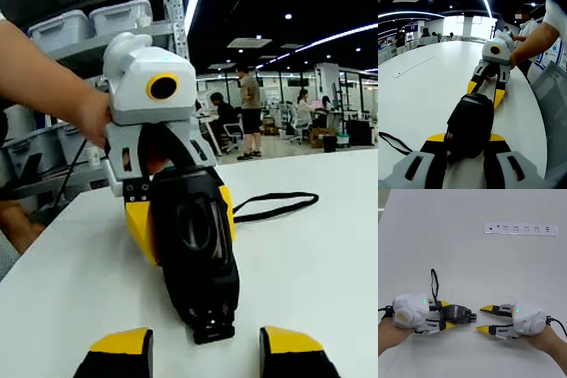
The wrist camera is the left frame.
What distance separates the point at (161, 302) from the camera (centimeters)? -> roughly 16.3 centimeters
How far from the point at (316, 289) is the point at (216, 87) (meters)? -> roughly 5.921 meters
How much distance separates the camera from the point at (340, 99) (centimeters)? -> roughly 449.2 centimeters
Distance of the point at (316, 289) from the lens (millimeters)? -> roughly 146 millimeters
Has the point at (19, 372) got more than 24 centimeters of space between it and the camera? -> no
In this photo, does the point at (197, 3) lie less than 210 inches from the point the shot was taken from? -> yes
